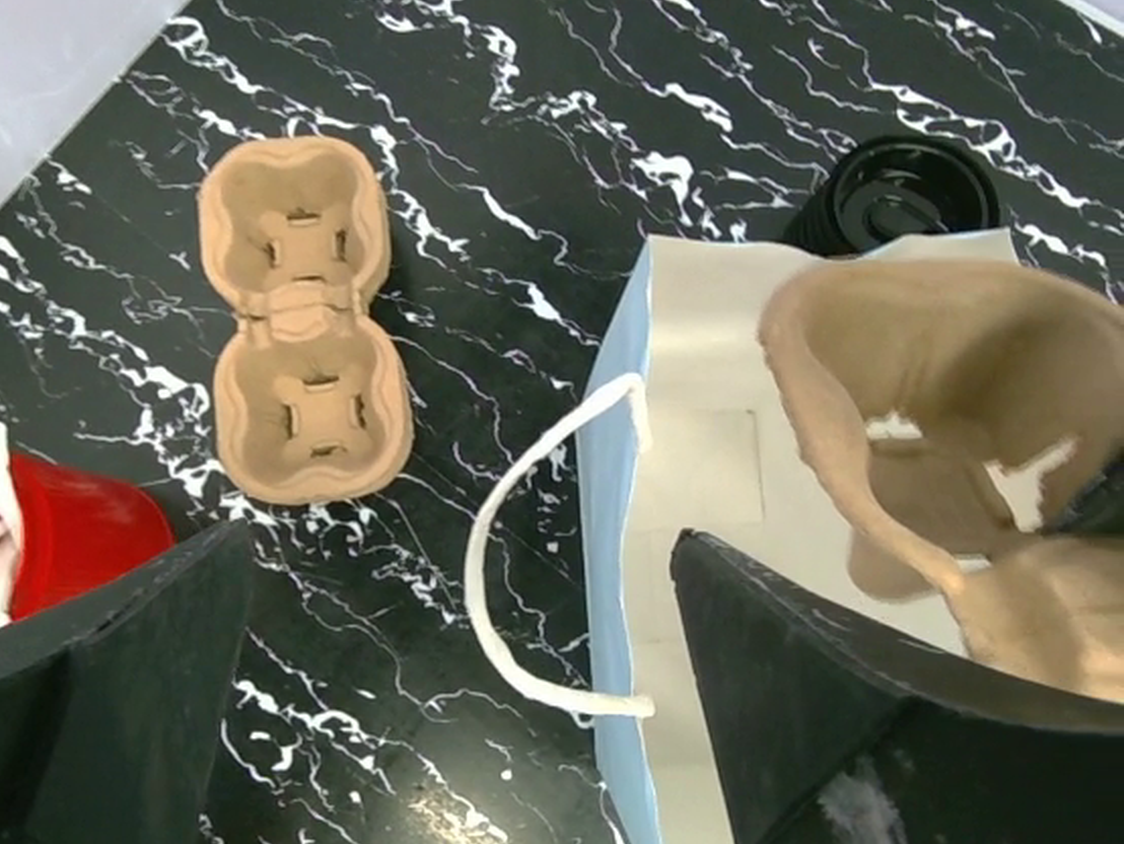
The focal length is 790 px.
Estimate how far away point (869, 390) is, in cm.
22.0
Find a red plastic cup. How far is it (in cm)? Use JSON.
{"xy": [94, 528], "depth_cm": 41.1}
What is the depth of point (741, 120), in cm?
52.9
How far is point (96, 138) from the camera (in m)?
0.554
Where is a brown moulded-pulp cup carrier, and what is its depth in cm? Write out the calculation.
Pixel: (309, 382)
Opposite edges: (288, 138), (321, 499)
Span in the image = √((321 − 288)² + (499 − 138)²) = 363 px
Physical span ≈ 21.5 cm
Distance = focal length × physical span / span in the image = 790 × 21.5 / 363 = 46.8 cm
